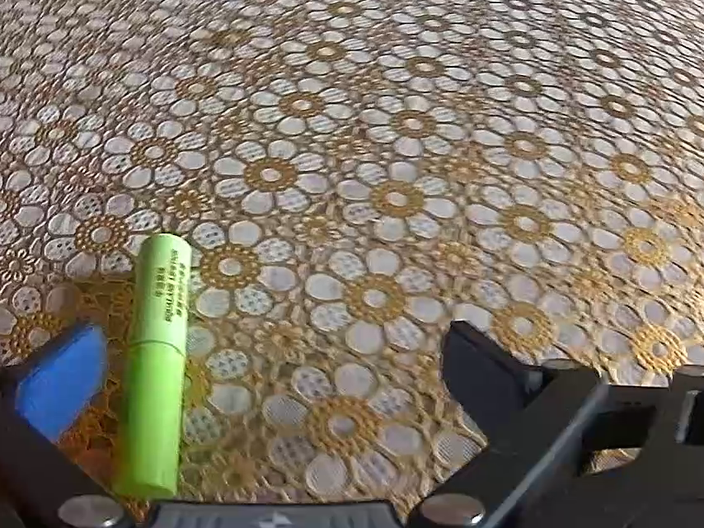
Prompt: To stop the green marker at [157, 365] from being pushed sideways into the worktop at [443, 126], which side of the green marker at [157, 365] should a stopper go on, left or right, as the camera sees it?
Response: right

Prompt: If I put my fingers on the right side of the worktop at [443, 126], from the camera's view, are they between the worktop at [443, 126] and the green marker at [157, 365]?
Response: no

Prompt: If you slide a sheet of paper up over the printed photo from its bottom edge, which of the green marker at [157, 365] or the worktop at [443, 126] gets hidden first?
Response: the green marker

